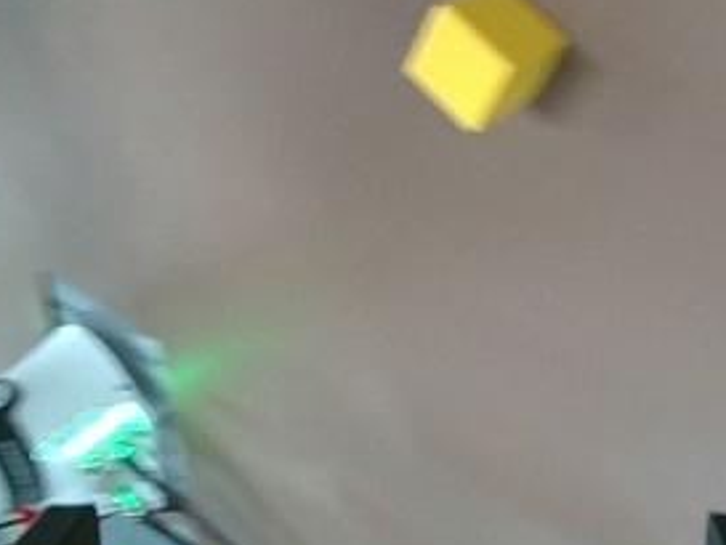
1. What would you say the width of the yellow cube is?
[a] 14.1 centimeters [b] 10.1 centimeters [c] 7.2 centimeters
[c]
2. What is the depth value of the yellow cube?
[a] 23.8 centimeters [b] 11.4 centimeters [c] 49.7 centimeters [d] 103.6 centimeters
[c]
